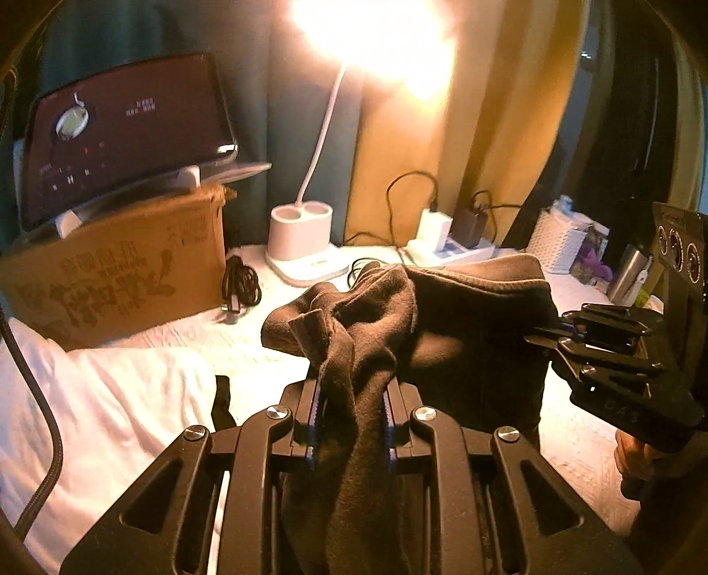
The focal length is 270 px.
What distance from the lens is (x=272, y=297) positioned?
31.4cm

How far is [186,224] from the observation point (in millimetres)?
206

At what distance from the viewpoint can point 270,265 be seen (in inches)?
14.05

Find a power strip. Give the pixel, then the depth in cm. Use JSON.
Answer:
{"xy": [447, 250], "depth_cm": 42.9}

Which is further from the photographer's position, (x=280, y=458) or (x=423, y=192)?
(x=423, y=192)

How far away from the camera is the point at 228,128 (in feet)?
0.743

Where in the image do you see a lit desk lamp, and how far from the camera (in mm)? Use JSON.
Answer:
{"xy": [301, 239], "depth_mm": 349}

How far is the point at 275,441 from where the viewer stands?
70mm

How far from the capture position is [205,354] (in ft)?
0.762

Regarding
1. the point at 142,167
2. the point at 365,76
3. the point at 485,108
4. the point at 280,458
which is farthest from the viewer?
the point at 485,108

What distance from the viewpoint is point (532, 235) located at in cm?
52.0

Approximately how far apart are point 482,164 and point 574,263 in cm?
34.6

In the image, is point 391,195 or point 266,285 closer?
point 266,285

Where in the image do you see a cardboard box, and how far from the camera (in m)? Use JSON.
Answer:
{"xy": [120, 266], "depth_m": 0.179}

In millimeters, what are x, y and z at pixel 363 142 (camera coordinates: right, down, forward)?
(15, -202, 328)

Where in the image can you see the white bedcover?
(111, 398)

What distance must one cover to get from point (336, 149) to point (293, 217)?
10.7cm

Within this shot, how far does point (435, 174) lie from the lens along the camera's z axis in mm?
361

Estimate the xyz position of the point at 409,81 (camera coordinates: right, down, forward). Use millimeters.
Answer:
(71, -260, 256)

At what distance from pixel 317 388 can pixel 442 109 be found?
0.350m

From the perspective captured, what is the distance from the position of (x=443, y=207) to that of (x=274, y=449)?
1.477 feet
